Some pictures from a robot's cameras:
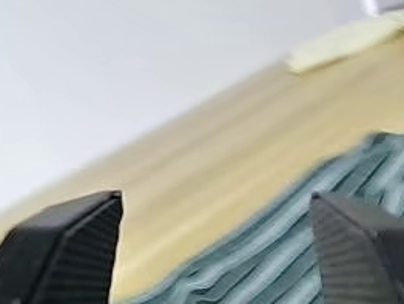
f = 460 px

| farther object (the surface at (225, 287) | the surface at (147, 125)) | the surface at (147, 125) |
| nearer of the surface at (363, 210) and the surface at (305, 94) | the surface at (363, 210) |
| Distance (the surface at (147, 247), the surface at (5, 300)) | 32.4 cm |
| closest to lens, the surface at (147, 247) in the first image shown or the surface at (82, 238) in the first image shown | the surface at (82, 238) in the first image shown |
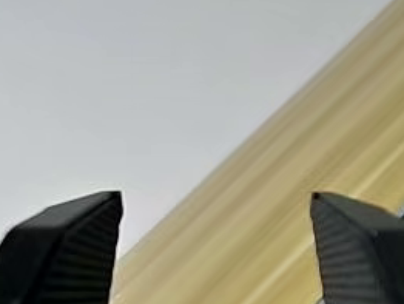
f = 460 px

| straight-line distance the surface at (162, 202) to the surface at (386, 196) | 40.8 cm |
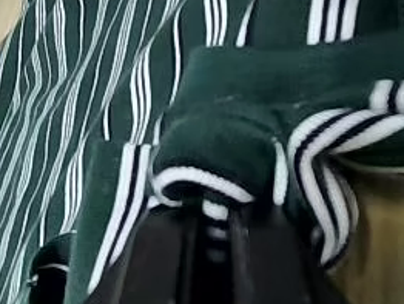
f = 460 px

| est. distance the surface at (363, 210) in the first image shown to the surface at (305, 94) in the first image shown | 51.8 cm |
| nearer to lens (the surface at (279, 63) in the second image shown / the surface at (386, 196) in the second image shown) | the surface at (386, 196) in the second image shown |
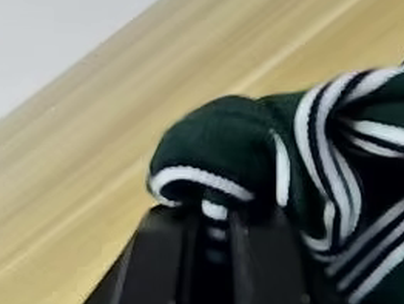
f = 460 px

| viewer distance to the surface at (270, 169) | 8.3 cm |
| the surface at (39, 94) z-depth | 56.1 cm |
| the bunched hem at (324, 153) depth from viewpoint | 9.1 cm |
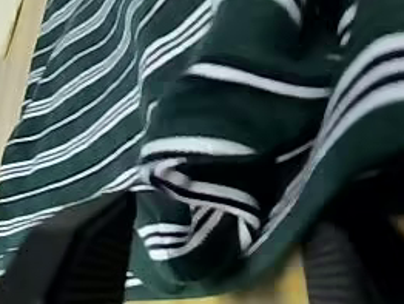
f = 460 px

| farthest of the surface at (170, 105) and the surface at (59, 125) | the surface at (59, 125) |
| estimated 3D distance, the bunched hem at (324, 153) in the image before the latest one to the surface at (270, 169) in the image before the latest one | 1.4 cm |
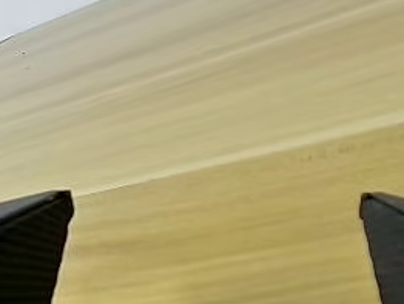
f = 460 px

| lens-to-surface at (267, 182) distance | 17.0 cm |
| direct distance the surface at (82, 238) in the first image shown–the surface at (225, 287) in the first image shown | 22.0 cm |
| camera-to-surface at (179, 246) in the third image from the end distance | 7.2 cm |
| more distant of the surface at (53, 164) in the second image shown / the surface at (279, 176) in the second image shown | the surface at (53, 164) in the second image shown |
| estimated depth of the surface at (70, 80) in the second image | 64.0 cm |
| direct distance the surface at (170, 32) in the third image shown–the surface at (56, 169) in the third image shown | 10.7 cm |
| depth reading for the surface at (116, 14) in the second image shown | 65.1 cm |
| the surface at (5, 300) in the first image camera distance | 6.2 cm |
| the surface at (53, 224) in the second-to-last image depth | 7.8 cm |
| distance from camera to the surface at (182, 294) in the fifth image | 13.8 cm |
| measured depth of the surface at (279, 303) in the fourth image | 6.2 cm |
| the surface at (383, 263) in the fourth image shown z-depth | 11.7 cm |
